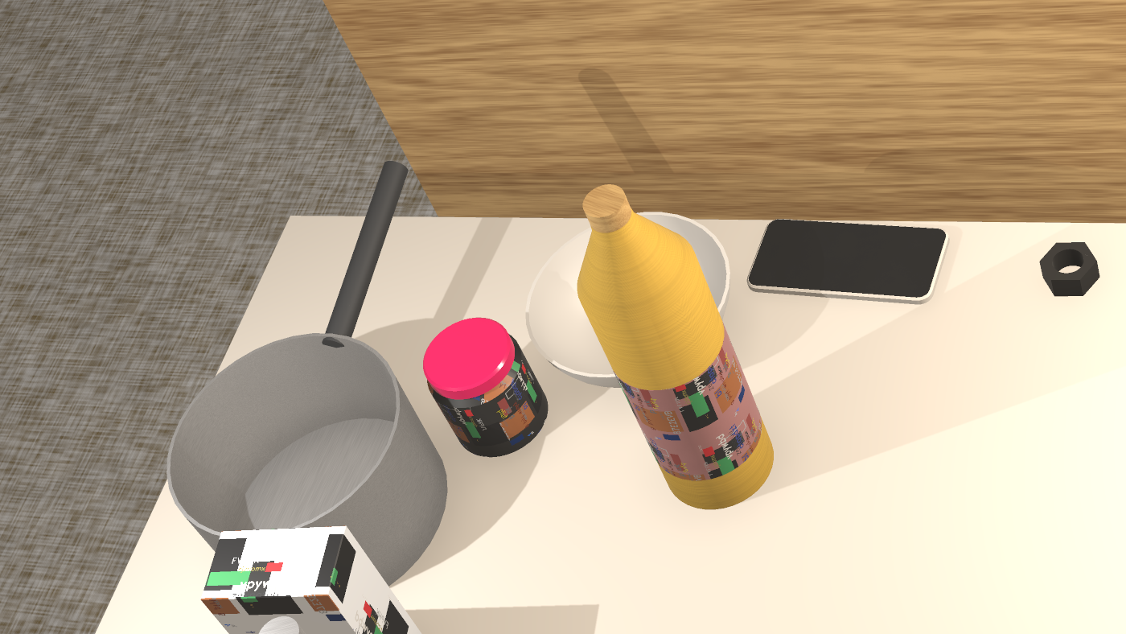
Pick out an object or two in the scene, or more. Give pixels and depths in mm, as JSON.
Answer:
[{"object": "jar", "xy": [485, 387], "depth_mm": 1606}, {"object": "nut", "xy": [1068, 258], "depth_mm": 1606}]

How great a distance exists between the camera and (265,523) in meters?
1.70

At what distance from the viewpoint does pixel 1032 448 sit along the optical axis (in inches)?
59.63

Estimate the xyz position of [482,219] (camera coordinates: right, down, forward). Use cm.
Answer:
(-7.3, -9.0, 185.8)

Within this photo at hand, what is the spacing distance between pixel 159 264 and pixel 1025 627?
2.09 meters

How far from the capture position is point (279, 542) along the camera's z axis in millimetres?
1462

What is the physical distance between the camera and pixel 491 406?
63.68 inches

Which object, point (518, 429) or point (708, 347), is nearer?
point (708, 347)

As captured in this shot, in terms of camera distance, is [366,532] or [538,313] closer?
[366,532]

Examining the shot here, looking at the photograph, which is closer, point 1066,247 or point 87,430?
point 1066,247

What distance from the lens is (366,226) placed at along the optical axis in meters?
1.70

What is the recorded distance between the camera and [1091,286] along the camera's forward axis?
62.63 inches

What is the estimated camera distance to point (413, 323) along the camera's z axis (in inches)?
70.90

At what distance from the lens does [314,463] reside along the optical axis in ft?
5.66

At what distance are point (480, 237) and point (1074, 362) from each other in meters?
0.56

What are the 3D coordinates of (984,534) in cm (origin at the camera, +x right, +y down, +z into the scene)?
(30.7, 15.9, 148.0)

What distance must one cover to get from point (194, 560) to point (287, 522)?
87 millimetres

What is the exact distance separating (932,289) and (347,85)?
1911mm
